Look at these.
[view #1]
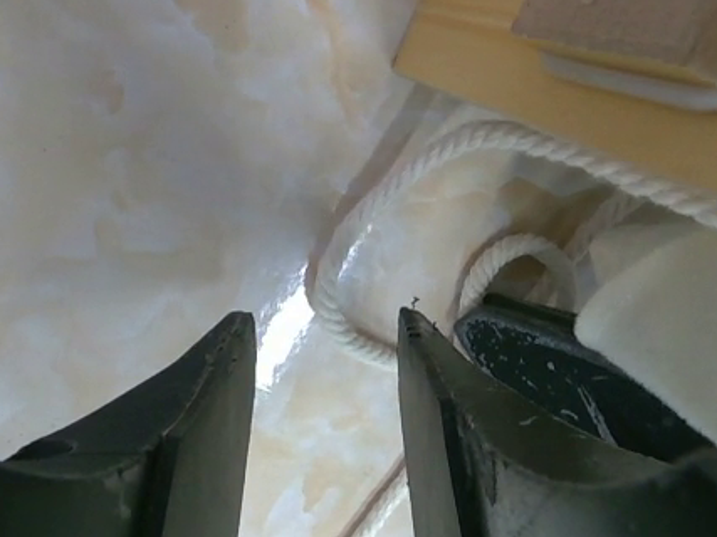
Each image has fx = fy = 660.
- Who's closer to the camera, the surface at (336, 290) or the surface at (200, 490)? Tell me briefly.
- Should be the surface at (200, 490).
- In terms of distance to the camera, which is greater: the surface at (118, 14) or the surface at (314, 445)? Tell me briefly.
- The surface at (314, 445) is the farther one.
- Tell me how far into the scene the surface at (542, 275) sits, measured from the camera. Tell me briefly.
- 19.4 centimeters or so.
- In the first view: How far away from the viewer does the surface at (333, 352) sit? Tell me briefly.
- Looks like 18.2 centimeters.
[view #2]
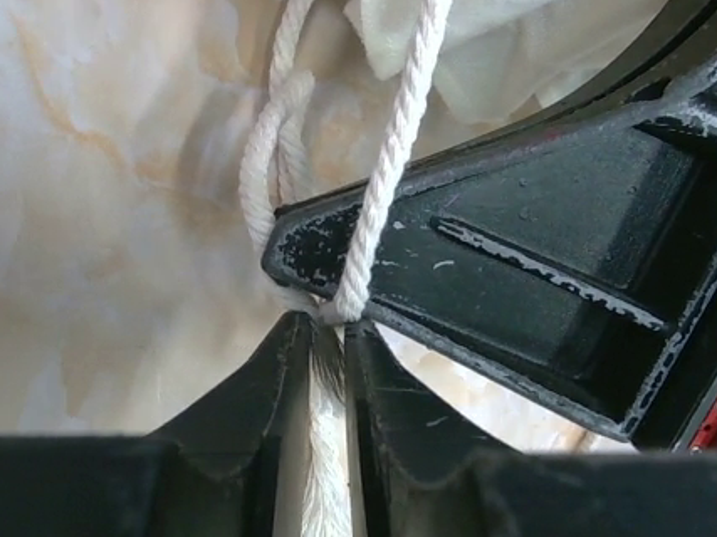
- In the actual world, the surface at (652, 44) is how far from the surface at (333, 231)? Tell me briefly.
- They're about 7.8 centimeters apart.
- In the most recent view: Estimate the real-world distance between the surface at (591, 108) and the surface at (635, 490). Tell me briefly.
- It comes to 10.9 centimeters.
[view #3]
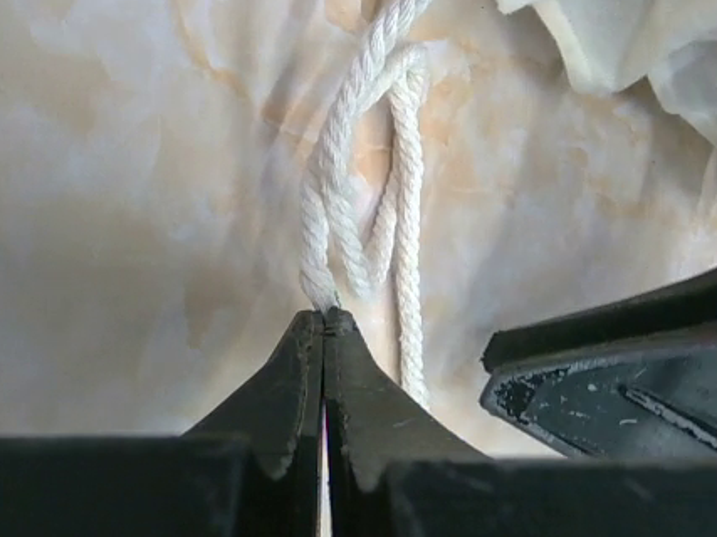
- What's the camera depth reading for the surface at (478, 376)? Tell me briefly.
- The depth is 22.0 centimeters.
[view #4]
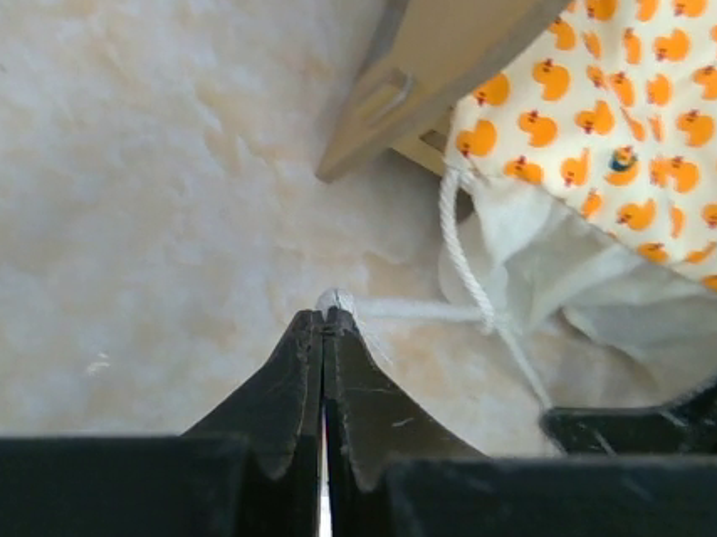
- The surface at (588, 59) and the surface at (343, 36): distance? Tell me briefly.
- Somewhere around 15.2 centimeters.
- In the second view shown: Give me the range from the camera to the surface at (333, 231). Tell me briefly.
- The depth is 13.4 centimeters.
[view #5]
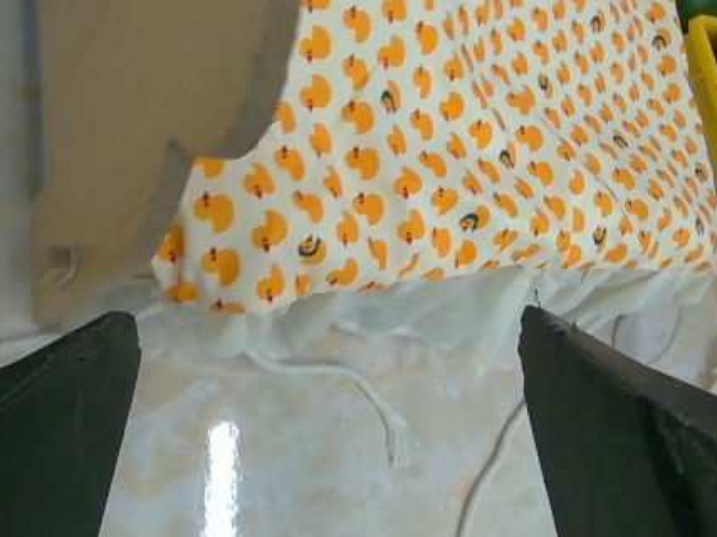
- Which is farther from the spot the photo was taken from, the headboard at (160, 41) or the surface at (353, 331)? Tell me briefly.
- The surface at (353, 331), I'd say.
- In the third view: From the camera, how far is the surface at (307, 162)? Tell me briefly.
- Its depth is about 16.2 centimeters.
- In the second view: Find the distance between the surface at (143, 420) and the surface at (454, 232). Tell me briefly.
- I'd say 8.6 centimeters.
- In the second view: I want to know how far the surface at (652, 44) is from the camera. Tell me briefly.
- Its depth is about 13.9 centimeters.
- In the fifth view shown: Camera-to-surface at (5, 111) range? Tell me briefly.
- About 33.3 centimeters.
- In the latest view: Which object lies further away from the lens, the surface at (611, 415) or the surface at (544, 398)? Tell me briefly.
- It's the surface at (544, 398).
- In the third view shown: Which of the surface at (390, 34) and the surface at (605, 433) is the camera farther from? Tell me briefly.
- The surface at (605, 433) is further.
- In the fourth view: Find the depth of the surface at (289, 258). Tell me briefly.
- Around 33.6 centimeters.
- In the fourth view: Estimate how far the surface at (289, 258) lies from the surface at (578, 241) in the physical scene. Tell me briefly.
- roughly 13.9 centimeters
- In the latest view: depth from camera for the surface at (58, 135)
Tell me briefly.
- Somewhere near 27.3 centimeters.
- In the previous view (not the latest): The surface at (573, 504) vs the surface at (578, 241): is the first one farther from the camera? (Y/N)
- N
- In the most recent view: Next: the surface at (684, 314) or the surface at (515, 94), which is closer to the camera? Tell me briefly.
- The surface at (515, 94) is closer.
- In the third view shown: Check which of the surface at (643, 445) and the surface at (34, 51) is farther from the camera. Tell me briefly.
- That would be the surface at (643, 445).
